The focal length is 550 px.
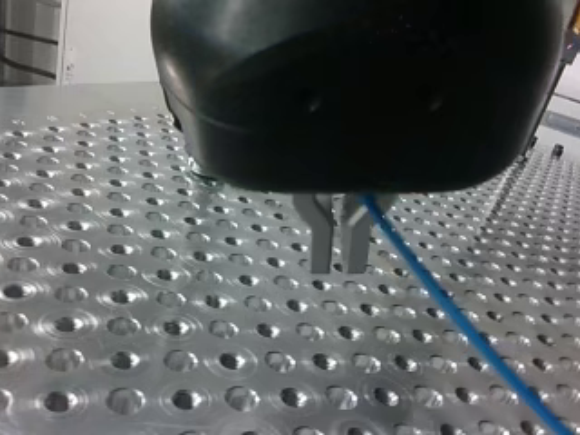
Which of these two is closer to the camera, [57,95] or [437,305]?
[437,305]

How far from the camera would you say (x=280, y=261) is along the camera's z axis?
0.696 feet

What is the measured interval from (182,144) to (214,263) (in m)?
0.125

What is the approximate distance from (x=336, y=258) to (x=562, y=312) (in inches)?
4.02

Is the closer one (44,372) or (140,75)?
(44,372)

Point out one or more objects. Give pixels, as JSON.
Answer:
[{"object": "blue cable", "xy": [452, 314]}]

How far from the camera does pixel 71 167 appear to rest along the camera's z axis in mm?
240

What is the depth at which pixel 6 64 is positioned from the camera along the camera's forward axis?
186.4cm

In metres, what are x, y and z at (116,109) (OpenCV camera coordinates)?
(-0.102, -0.064, 0.329)

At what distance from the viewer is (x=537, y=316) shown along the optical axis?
0.742 ft

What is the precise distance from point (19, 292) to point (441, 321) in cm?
14.1

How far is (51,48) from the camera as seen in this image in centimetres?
184.5

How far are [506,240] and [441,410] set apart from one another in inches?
6.72

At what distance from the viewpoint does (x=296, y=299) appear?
19.0cm

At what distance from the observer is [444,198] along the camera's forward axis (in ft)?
1.127

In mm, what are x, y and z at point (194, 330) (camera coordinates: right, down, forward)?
(-28, 33, 159)

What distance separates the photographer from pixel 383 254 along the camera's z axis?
24.4 centimetres

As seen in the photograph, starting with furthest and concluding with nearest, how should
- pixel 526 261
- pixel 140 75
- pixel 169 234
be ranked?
pixel 140 75 → pixel 526 261 → pixel 169 234
